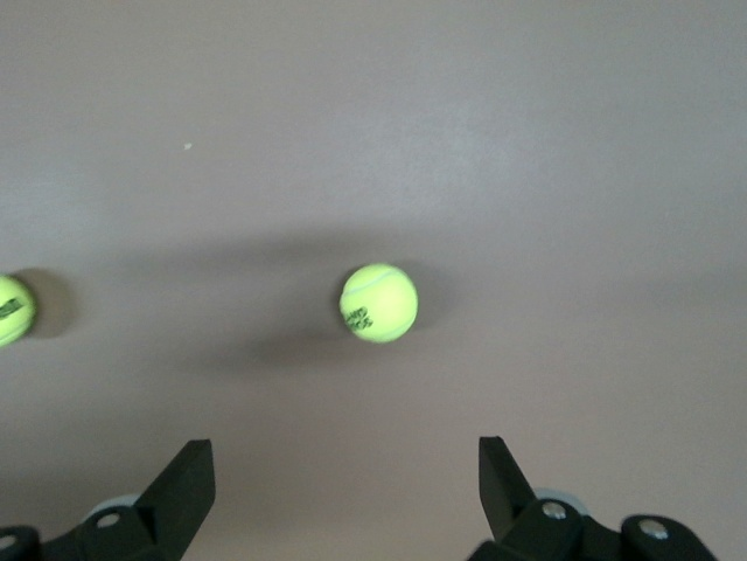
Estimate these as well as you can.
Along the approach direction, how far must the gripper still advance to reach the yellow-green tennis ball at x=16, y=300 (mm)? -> 239 millimeters
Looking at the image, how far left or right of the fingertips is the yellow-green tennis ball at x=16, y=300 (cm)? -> left by 30.5 centimeters
